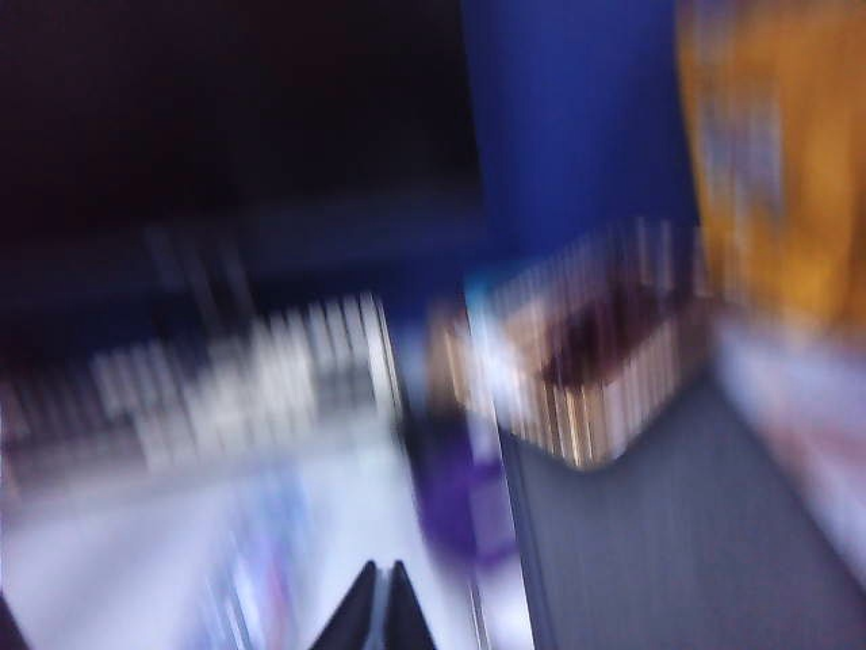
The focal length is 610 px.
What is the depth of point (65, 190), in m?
0.57
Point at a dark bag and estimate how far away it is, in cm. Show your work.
Location: (677, 543)
Opposite edges: (522, 551), (804, 507)
Apparent span = sqrt((804 - 522)^2 + (551 - 507)^2) = 285 px
Real span: about 15.6 cm
Distance = focal length * real span / apparent span = 610 * 15.6 / 285 = 33.4 cm
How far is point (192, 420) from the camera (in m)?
0.62
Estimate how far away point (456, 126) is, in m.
0.56
